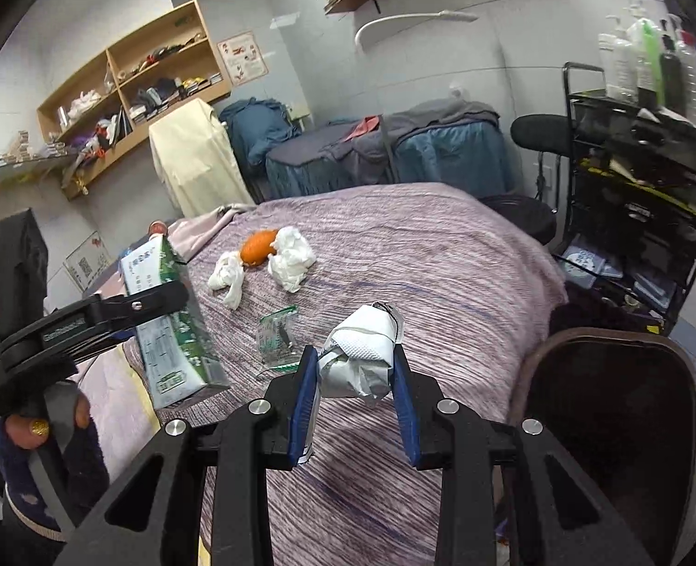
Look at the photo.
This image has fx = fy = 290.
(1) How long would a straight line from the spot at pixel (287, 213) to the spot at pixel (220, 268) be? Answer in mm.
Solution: 196mm
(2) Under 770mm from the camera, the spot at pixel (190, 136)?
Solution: no
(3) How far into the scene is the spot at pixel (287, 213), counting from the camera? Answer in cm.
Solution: 52.5cm
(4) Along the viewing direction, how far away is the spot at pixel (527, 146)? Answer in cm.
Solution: 72.5cm
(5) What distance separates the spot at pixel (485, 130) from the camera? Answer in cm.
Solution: 79.8cm
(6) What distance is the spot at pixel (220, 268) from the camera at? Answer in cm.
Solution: 37.9cm
